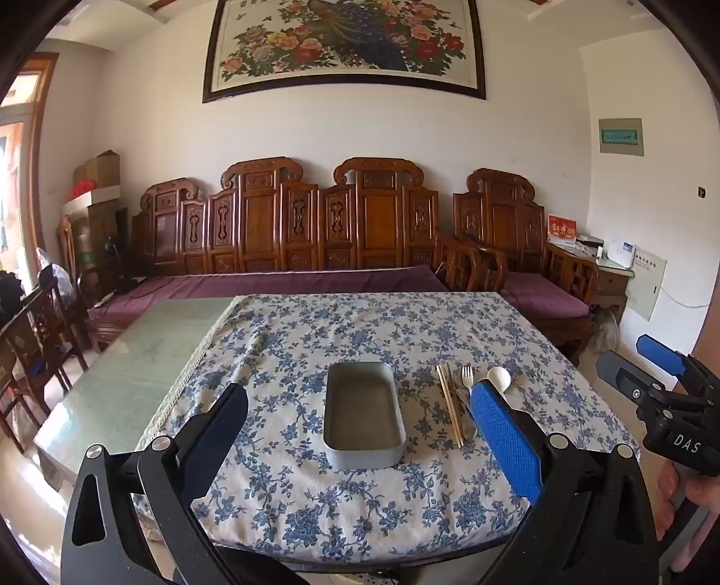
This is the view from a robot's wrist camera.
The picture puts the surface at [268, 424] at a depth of 44.9 cm.
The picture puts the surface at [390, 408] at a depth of 49.1 cm.
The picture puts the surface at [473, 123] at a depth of 136.5 cm.
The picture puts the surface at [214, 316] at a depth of 81.0 cm.
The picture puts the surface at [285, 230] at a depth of 153.3 cm.
